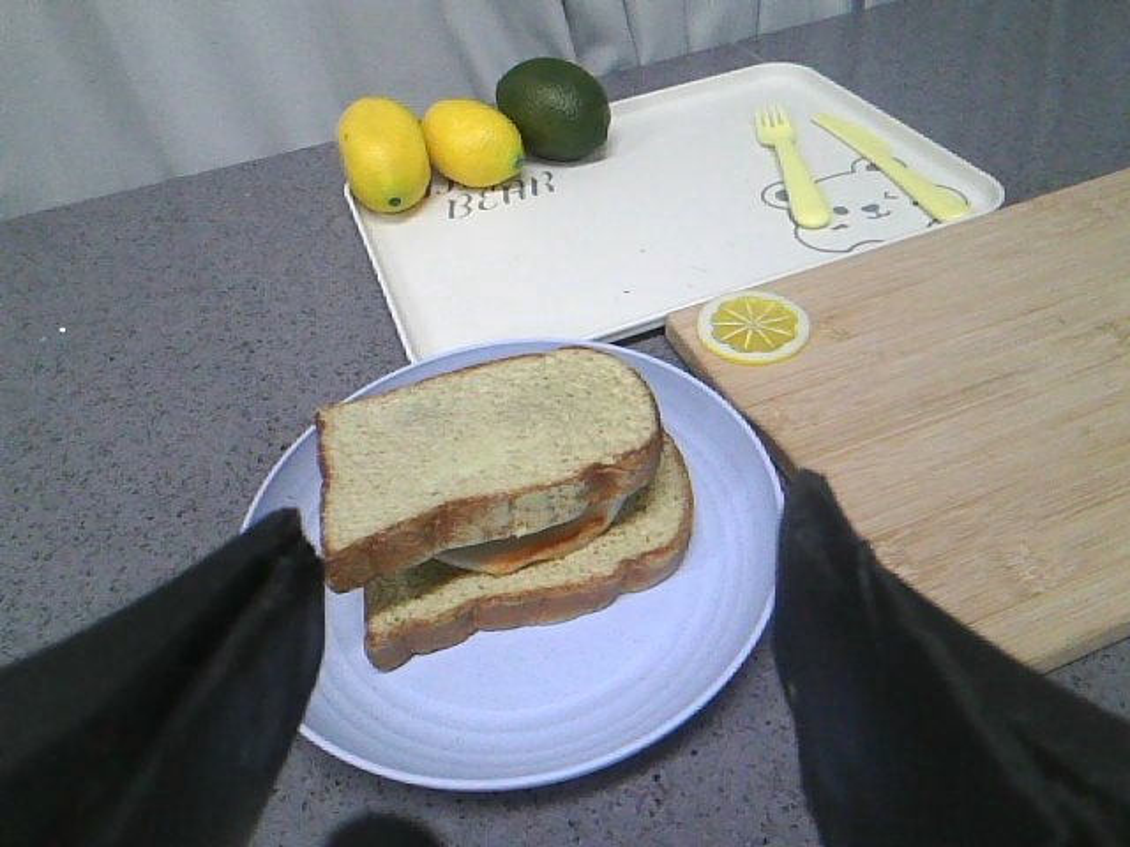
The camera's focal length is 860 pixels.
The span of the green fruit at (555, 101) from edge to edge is 0.061 meters.
